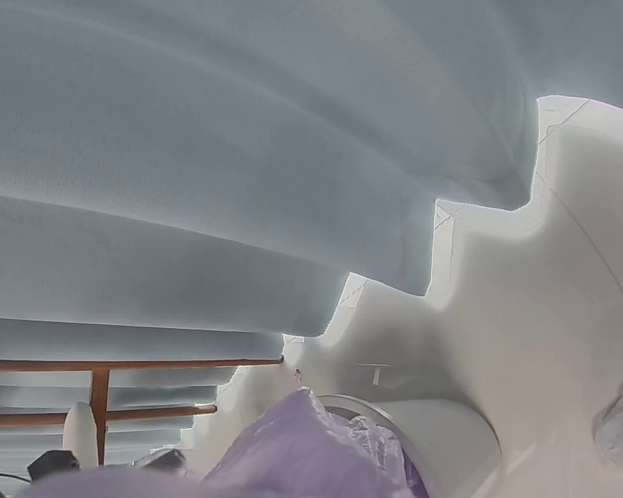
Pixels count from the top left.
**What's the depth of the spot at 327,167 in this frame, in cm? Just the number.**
32.9

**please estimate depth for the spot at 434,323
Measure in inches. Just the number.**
18.3

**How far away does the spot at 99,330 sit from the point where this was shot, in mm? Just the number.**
404

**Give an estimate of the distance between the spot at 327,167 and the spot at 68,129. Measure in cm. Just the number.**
22.7

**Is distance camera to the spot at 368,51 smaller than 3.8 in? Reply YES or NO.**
NO.

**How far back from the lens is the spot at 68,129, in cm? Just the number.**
17.3

